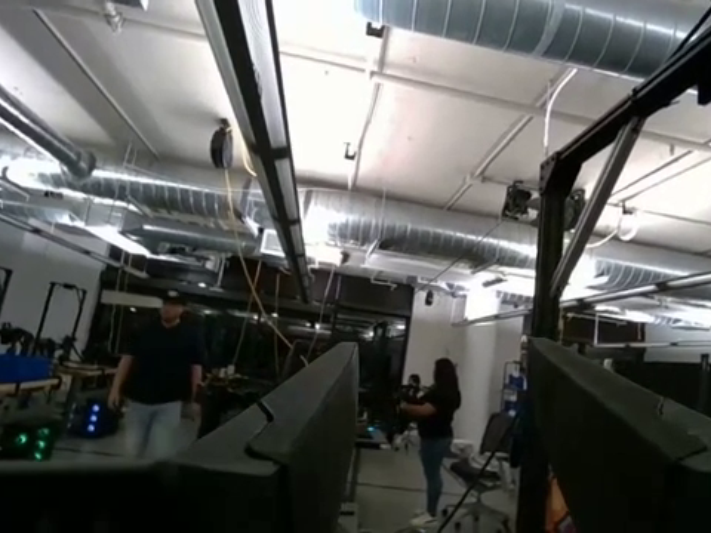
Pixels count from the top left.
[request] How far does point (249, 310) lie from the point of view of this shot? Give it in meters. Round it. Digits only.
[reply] 5.9
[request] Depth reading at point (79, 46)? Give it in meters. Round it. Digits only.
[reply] 3.3
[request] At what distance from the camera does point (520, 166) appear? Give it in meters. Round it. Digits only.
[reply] 3.9
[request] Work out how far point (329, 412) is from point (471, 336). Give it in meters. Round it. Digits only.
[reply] 6.1
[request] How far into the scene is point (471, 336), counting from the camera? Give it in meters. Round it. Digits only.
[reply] 5.9
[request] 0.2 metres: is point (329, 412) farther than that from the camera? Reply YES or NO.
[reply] NO.
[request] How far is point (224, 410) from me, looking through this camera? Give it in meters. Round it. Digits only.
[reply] 1.3
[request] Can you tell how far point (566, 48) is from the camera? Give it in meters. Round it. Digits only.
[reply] 1.7
